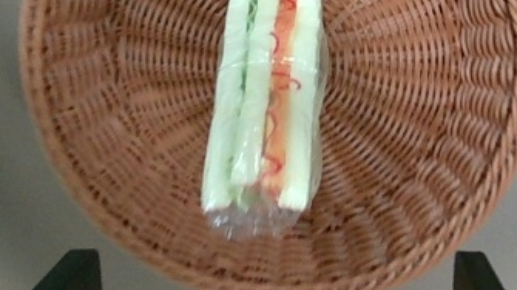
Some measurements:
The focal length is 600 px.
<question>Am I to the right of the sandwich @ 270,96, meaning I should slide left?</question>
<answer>Yes</answer>
